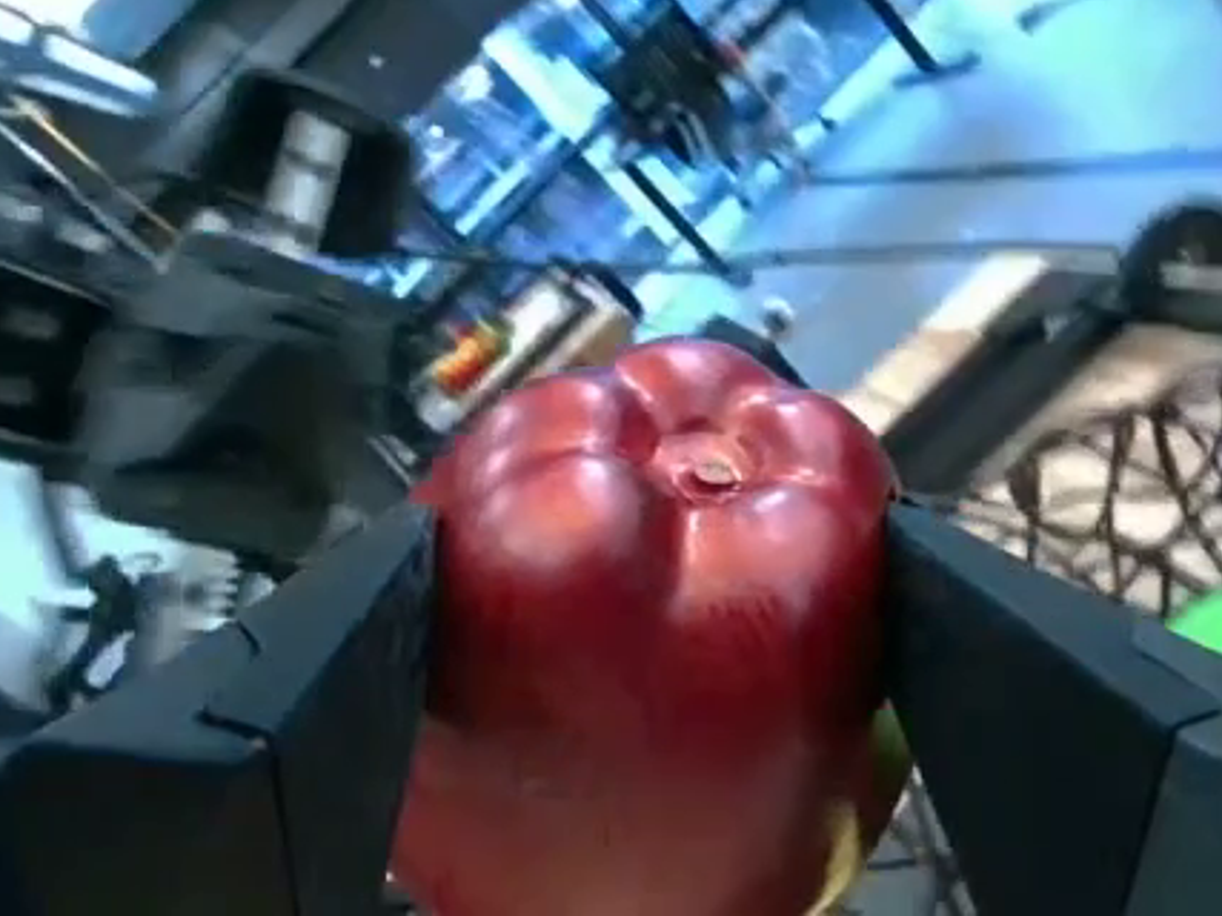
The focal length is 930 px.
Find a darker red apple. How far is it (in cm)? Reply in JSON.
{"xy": [645, 782], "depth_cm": 9.0}
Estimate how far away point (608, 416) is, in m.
0.10
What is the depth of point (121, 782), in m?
0.04
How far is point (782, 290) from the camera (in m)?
3.63
